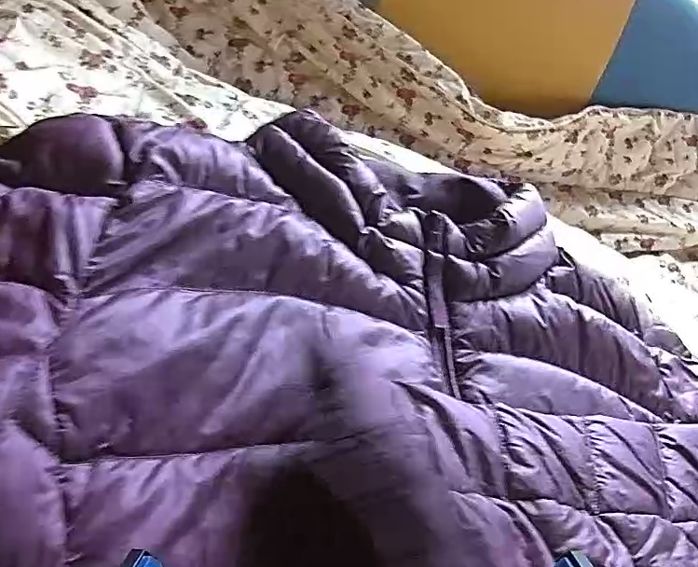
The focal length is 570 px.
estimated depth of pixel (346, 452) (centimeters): 16.8
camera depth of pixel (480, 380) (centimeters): 25.5
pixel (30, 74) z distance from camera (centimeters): 38.9
